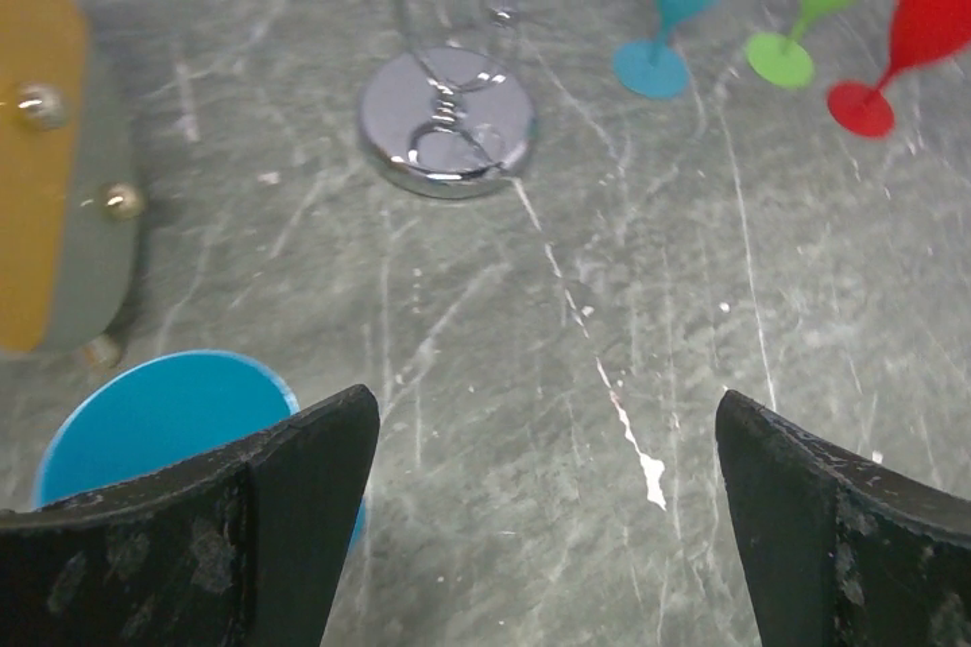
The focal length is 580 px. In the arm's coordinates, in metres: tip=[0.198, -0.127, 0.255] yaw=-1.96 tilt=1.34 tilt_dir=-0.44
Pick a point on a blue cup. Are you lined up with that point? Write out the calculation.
Blue cup: pixel (198, 398)
Where the gripper would land if lowered straight down: (477, 518)
Error right in the picture ≈ -0.124 m
Error up in the picture ≈ 0.025 m
Picture right, in the arm's axes = (cos(yaw), sin(yaw)) = (cos(-1.96), sin(-1.96)) = (-0.379, -0.925)
Picture up, in the arm's axes = (-sin(yaw), cos(yaw)) = (0.925, -0.379)
Move = error right × picture right + error up × picture up = -0.124 × (-0.379, -0.925) + 0.025 × (0.925, -0.379) = (0.070, 0.105) m
Target = tip + move = (0.198, -0.127) + (0.070, 0.105) = (0.268, -0.022) m
Length of the move = √(0.070² + 0.105²) = 0.126 m
Lined up (within 0.02 m)? 0.126 ≥ 0.02, so no
